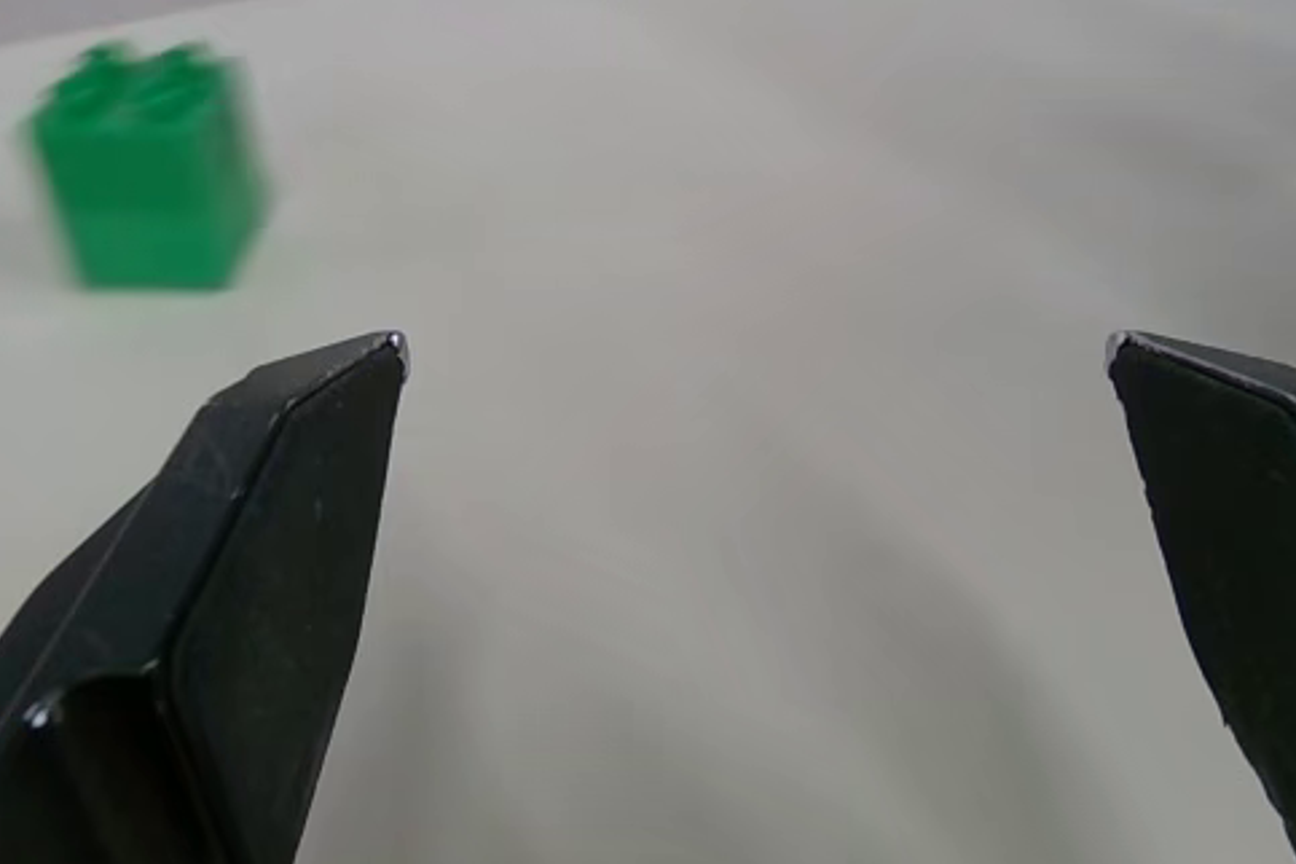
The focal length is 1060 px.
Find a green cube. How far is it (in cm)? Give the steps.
Pixel: (143, 140)
Edges: (118, 47), (182, 289)
Size in pixels = √((182 − 118)² + (289 − 47)²) = 250 px
Real size ≈ 5.0 cm
Distance from the camera = focal length × real size ÷ size in pixels = 1060 × 5.0 ÷ 250 = 21.2 cm
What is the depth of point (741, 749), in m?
0.13
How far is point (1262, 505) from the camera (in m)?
0.08
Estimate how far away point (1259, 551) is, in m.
0.08
